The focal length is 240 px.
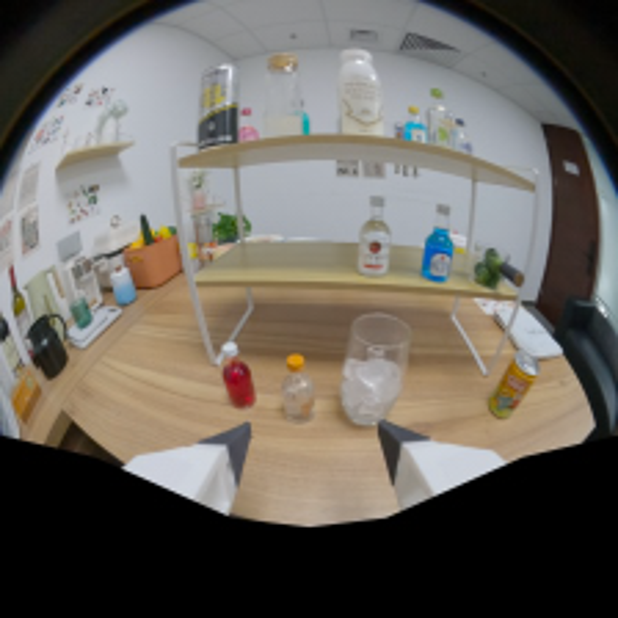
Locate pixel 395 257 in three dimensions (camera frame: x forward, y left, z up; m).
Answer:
(0.361, -0.138, 0.084)

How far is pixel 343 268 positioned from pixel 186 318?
403mm

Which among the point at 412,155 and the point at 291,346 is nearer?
the point at 412,155

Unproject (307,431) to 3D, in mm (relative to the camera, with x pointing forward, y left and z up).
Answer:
(277, 2, -152)

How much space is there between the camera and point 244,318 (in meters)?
0.508

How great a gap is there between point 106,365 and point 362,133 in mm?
596

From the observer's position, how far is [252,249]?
0.416 m

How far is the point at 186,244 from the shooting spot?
0.904ft

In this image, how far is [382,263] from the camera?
0.278 m

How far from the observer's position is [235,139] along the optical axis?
0.233m

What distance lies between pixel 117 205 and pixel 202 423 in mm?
1082

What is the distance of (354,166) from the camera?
1.703 meters

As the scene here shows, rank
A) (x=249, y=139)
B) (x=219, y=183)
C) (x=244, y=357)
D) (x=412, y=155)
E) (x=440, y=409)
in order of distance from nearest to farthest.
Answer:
(x=412, y=155) → (x=440, y=409) → (x=249, y=139) → (x=244, y=357) → (x=219, y=183)

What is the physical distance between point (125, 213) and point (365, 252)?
115.5 cm

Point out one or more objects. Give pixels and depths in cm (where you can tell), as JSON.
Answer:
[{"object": "orange-capped bottle", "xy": [296, 387], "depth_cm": 25.9}, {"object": "small red bottle", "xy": [238, 379], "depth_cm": 28.2}, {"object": "two-tier shelf", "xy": [351, 266], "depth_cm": 32.7}, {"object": "clear spirit bottle", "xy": [373, 238]}]

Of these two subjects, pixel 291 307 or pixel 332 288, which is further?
pixel 291 307

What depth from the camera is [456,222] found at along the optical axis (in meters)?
1.784

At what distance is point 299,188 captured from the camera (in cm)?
185.5
